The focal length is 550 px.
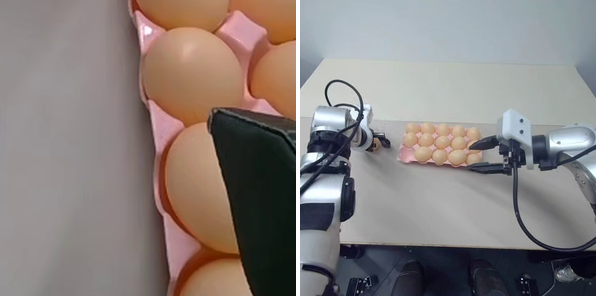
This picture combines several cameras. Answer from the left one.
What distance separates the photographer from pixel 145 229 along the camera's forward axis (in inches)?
8.74

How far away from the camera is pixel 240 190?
9.7 centimetres

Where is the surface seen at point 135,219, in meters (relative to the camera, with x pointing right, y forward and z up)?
(-0.005, 0.222, -0.028)

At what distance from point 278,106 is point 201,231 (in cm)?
6.8

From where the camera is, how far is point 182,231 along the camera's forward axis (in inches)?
7.74

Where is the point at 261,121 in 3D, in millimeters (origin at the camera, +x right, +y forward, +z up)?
(18, 91, 4)

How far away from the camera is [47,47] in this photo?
245mm

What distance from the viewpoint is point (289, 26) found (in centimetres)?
24.9

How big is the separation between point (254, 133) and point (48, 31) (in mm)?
180

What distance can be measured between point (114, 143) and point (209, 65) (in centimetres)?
5.2

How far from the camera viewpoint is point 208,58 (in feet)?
0.709

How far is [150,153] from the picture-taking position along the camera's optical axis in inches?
9.41

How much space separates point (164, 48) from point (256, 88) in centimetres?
4.6

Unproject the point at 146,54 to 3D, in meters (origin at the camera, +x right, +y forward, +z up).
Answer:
(-0.001, 0.227, 0.039)

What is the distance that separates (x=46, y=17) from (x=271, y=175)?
193 millimetres

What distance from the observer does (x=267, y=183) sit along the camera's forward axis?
0.085 meters

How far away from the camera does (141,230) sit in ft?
0.725
